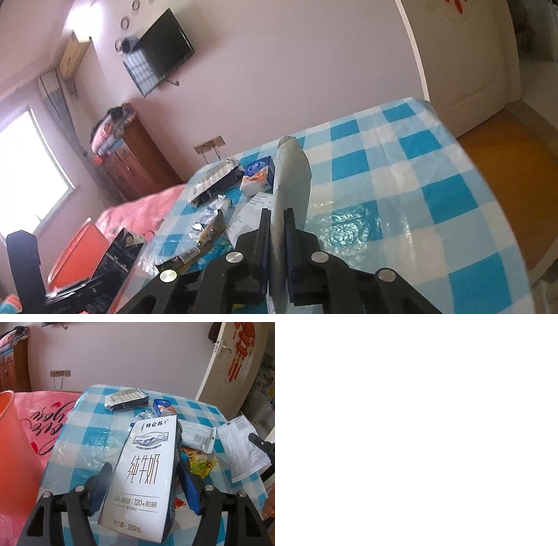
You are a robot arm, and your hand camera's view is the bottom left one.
<question>Distance of the pink blanket at <44, 413> from the lens?</question>
<answer>about 0.44 metres</answer>
<question>Distance of the yellow snack packet at <200, 464> from the lens?</question>
<answer>about 0.22 metres</answer>
<question>Distance of the silver pouch at <126, 399> from the lens?</question>
<answer>about 0.35 metres</answer>
<question>Distance of the surface at <109, 447> from the lens?</question>
<answer>about 0.25 metres</answer>
<question>Distance of the white wrapper at <197, 437> from the lens?</question>
<answer>about 0.26 metres</answer>
<question>Distance of the small blue carton at <163, 407> from the lens?</question>
<answer>about 0.36 metres</answer>
<question>Can you tell me which is farther away, the blue checked table at <82, 445> or the open door at <226, 361>?</question>
<answer>the open door</answer>
